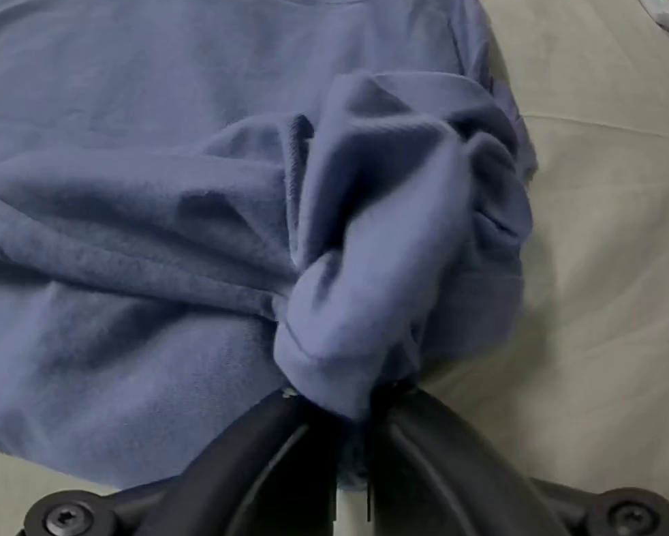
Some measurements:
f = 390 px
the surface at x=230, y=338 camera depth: 110 mm
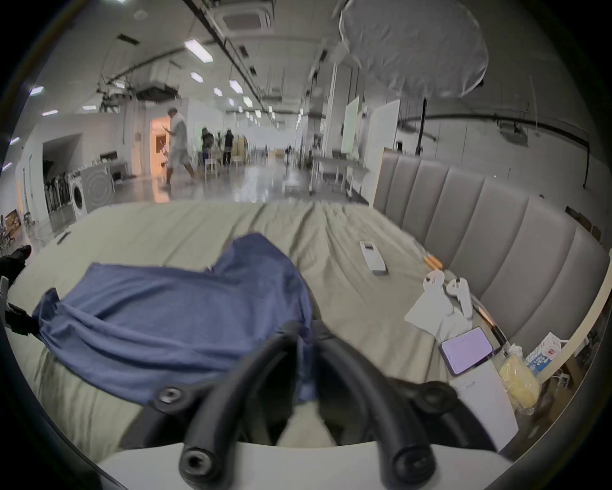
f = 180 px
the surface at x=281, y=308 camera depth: 315 mm
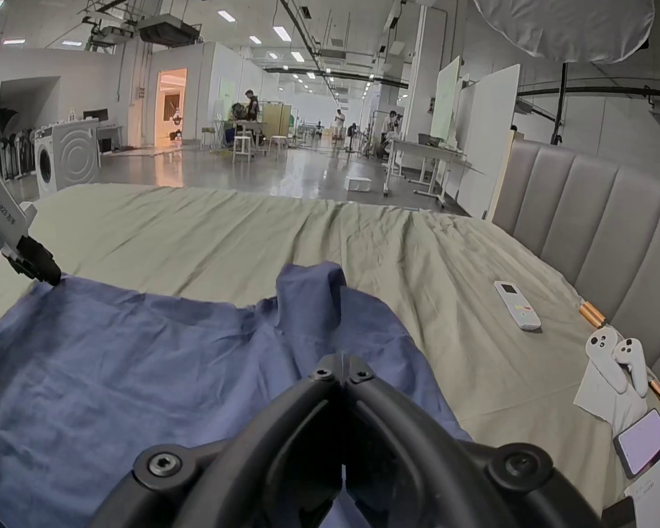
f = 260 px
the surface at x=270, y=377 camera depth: 260 mm
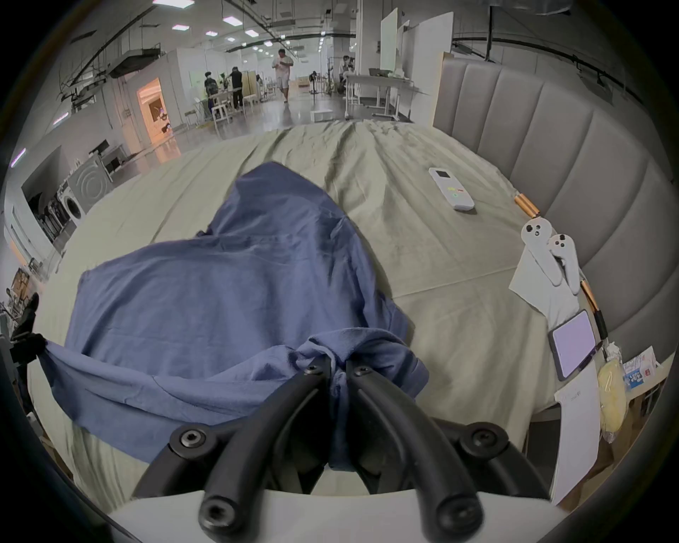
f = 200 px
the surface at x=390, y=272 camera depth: 228 mm
